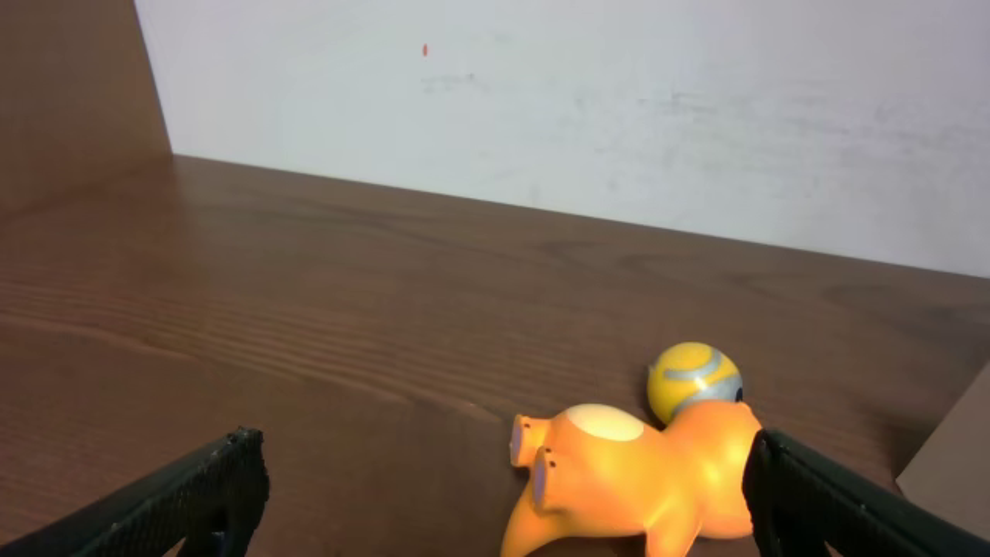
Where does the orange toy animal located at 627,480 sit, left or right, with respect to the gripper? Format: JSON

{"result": "right"}

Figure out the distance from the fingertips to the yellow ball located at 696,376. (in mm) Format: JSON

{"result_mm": 238}

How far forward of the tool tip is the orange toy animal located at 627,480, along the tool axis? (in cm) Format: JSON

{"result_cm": 8.8}

